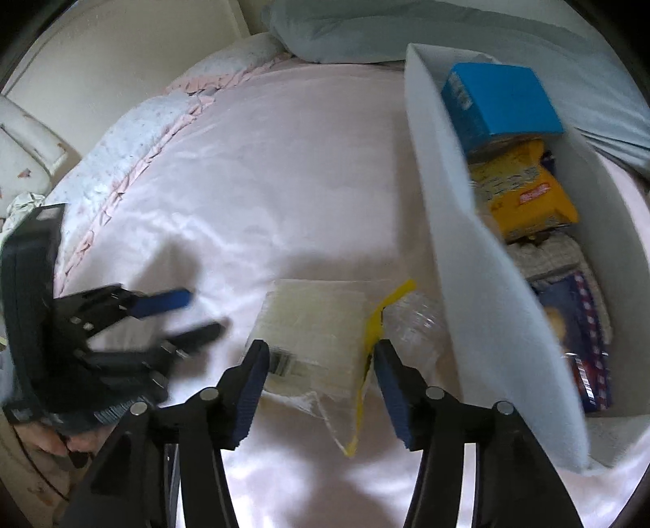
[request] What's the depth to the bed sheet at x=284, y=195?
[reply] I'd say 9.2 inches.
[request] camera to pixel x=395, y=236 distance pls
[reply] It's 7.3 inches away.
[request] What's the range from the camera to pixel x=367, y=76?
[reply] 14.1 inches.
[request] Q: distance between pixel x=137, y=190 and the bed sheet at x=284, y=195?
[reply] Around 13.4 inches, point to point.
[request] Range to pixel x=196, y=134?
[reply] Its depth is about 15.1 inches.
[request] How much more distant from the viewpoint is pixel x=408, y=158 than pixel x=315, y=468?
[reply] Pixel x=408, y=158 is 3.9 inches farther back.
[request] Could you estimate how far pixel x=402, y=137 is from the camera?
[reply] Approximately 9.5 inches.
